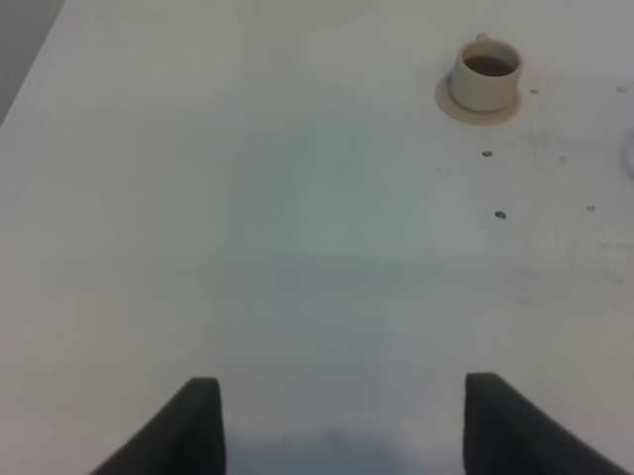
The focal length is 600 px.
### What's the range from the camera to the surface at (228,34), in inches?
21.2 in

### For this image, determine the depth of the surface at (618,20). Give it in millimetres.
562 mm

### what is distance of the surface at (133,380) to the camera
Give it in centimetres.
34.5 cm

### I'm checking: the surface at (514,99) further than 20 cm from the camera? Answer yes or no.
Yes

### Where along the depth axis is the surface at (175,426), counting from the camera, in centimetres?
10.2 cm

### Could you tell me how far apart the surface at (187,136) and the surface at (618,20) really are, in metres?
0.410 m

